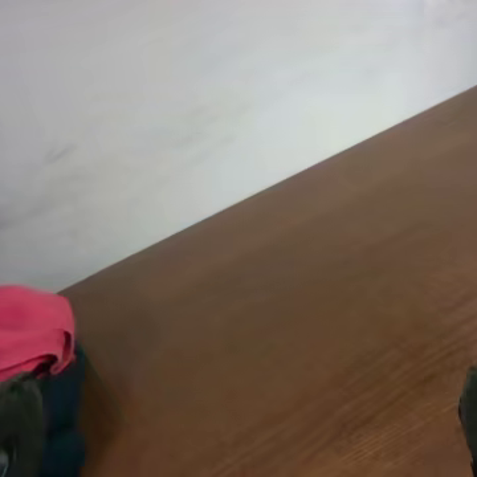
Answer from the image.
### Depth estimate for the cloth near (11, 322), please. Roughly is fine.
35 centimetres

### What's the sideways correction so the jaws line up with the cloth near (11, 322)? Roughly is fine.
20 centimetres to the left

